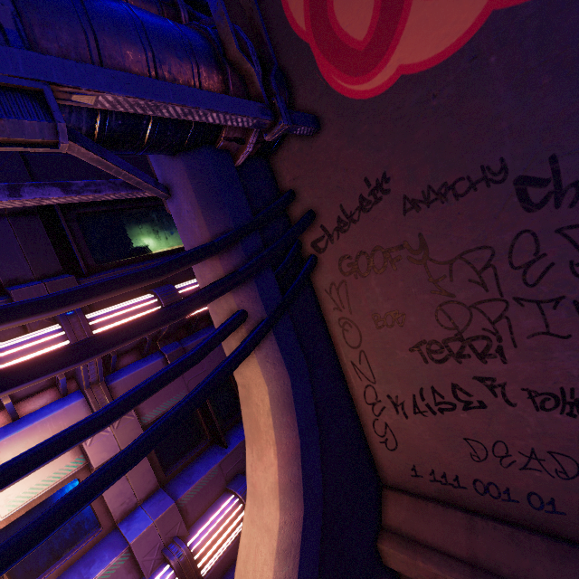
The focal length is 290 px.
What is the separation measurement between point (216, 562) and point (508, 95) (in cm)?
953

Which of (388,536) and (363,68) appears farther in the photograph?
(388,536)

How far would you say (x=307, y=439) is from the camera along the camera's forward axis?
13.2 ft

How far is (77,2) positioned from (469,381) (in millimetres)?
5674

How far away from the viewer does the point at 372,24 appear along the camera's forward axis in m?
3.36

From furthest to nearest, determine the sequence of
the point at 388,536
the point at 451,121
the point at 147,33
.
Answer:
the point at 388,536 > the point at 451,121 > the point at 147,33

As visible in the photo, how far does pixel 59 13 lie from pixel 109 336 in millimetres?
2487

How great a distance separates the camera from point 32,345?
4266 millimetres

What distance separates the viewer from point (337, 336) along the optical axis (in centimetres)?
512

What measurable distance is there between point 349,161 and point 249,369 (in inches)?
128

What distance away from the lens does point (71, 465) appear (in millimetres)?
4754

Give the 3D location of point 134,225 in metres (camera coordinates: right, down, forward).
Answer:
(-3.66, -1.51, 6.83)

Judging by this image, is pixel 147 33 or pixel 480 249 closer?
pixel 147 33

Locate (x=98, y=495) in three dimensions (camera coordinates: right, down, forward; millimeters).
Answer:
(-1509, 1623, 2283)

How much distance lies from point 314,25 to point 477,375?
506 cm

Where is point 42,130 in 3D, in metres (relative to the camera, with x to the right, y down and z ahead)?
(-1.54, -0.99, 1.81)

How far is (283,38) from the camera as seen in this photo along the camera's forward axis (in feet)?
13.3

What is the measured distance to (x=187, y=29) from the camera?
317 centimetres

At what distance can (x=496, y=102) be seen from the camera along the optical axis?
2912mm

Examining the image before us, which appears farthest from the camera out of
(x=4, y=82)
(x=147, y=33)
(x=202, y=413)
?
(x=202, y=413)

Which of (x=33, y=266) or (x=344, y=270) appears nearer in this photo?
(x=344, y=270)

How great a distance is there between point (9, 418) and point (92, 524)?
2530mm

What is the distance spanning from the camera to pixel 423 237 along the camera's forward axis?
3.73 metres
